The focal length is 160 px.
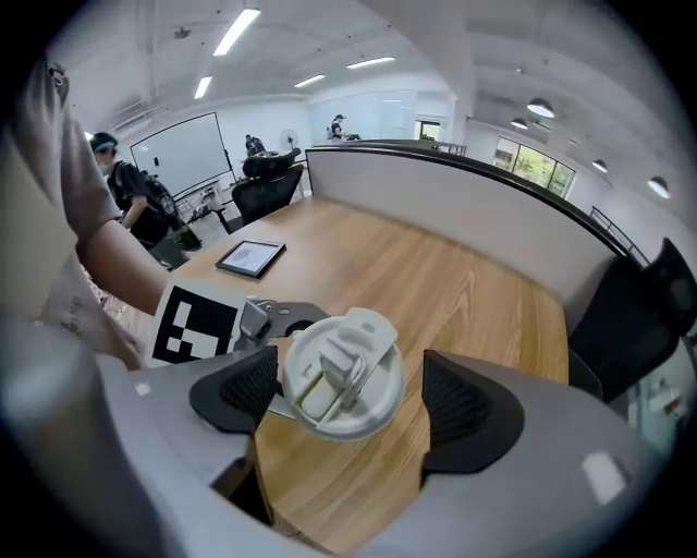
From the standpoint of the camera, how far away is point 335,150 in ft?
2.057

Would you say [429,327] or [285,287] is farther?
[285,287]

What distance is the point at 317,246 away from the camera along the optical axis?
0.524 metres

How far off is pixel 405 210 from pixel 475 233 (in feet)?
0.866

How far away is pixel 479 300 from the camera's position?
1.141 feet

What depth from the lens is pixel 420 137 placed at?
357.7 cm

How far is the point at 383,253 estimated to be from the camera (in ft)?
1.594

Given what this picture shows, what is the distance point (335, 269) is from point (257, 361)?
38.8cm

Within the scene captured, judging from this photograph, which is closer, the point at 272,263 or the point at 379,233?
the point at 272,263

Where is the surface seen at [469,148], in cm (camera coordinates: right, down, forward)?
(368.8, -374.8, 354.2)

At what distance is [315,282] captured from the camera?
418 millimetres

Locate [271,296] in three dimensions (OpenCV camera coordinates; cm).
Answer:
(-18.9, 6.0, 38.8)

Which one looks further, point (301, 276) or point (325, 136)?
point (325, 136)

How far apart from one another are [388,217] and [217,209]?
4.083 ft

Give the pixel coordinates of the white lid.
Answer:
[343,370]

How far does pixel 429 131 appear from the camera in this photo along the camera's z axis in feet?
10.945

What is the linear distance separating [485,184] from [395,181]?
0.300m

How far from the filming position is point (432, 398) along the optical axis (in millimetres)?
68
